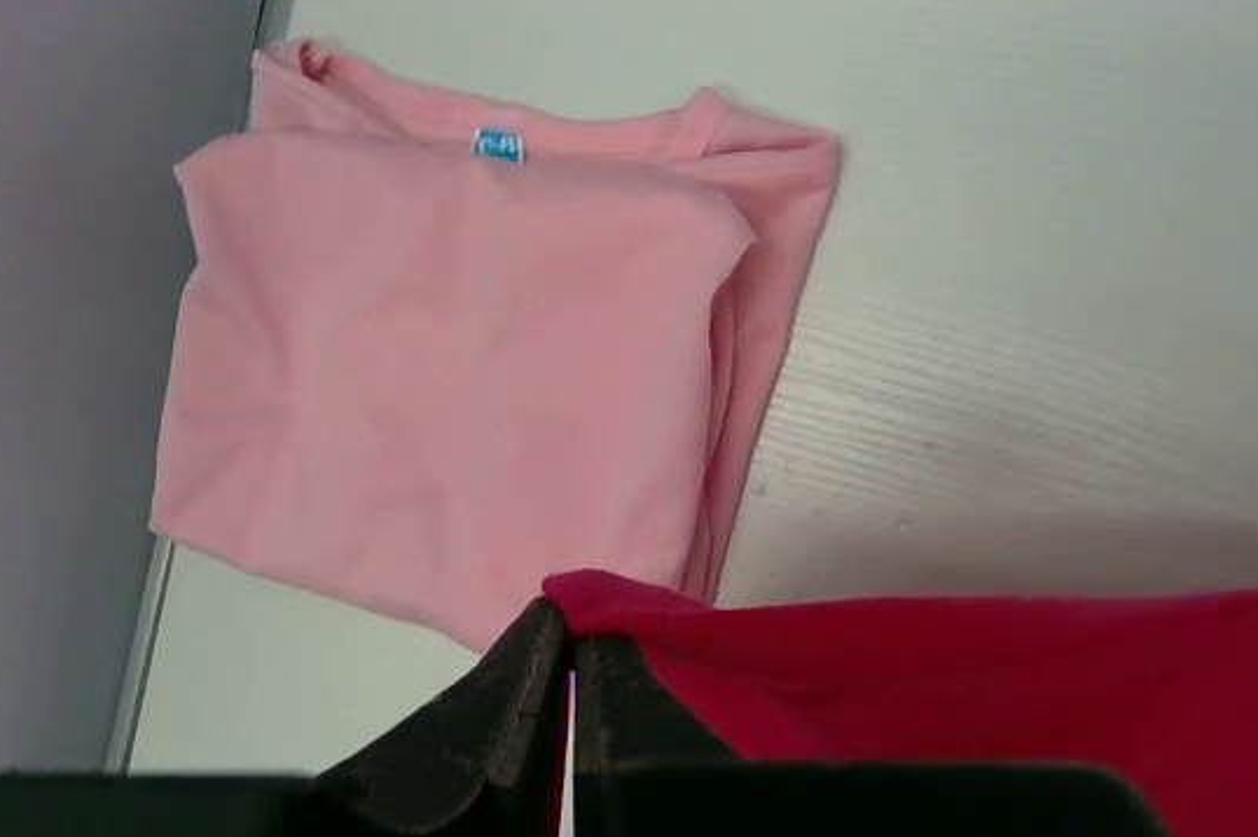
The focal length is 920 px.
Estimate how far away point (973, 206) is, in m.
0.307
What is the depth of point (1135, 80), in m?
0.289
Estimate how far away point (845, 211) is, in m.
0.322
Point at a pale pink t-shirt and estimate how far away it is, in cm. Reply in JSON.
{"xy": [471, 375], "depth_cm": 35.5}
